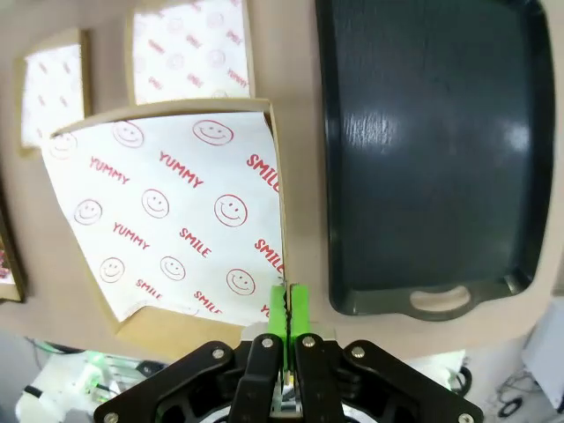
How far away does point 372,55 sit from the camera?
11.31 inches

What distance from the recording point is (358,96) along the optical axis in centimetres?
30.1

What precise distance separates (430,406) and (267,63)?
1.043 ft

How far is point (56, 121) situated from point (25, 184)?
120 mm

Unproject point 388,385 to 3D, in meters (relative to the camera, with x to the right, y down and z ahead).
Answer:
(0.031, 0.049, 0.082)

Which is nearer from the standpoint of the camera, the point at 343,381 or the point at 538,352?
the point at 343,381

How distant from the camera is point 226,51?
29.7 centimetres

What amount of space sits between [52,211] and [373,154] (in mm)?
426

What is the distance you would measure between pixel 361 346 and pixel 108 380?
0.80 m

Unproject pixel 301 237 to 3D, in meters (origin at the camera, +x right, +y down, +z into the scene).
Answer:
(0.021, 0.021, 0.359)

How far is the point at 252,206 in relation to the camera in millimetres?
146

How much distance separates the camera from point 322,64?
0.28 m

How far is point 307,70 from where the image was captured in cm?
30.2

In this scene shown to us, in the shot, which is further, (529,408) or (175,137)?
(529,408)

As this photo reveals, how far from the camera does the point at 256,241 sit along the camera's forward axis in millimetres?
154

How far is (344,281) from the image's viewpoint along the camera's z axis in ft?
1.20

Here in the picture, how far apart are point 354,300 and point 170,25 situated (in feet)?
1.24

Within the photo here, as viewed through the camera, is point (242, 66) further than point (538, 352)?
No

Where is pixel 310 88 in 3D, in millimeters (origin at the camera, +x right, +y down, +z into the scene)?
(28, -133, 307)

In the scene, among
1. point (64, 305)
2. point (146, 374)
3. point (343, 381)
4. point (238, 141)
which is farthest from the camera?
point (146, 374)

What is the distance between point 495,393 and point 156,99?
2.45 meters

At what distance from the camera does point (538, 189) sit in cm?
30.8

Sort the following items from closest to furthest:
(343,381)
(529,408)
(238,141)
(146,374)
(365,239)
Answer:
(343,381) → (238,141) → (365,239) → (146,374) → (529,408)
